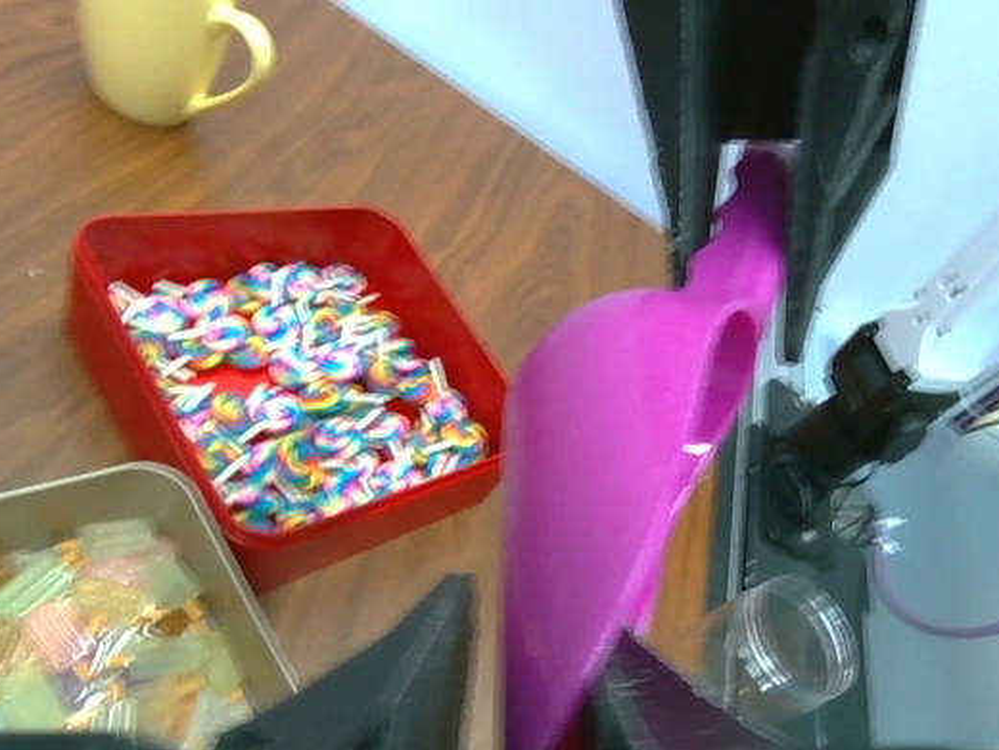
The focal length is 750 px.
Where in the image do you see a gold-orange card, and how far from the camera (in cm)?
Gold-orange card not found
Point to a metal tin, then give the depth in cm.
(71, 635), 29.1cm
